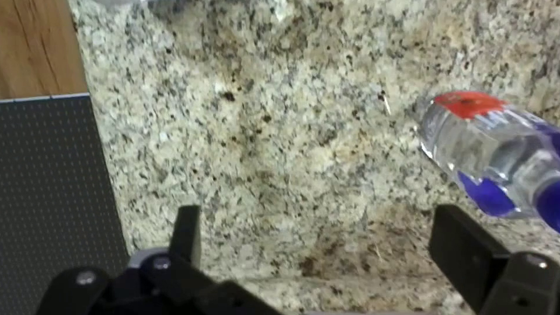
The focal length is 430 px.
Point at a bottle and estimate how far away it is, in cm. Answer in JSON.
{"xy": [510, 158], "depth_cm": 27.4}
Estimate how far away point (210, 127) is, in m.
0.413
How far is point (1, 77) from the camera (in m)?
1.272
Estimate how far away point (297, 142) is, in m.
0.416
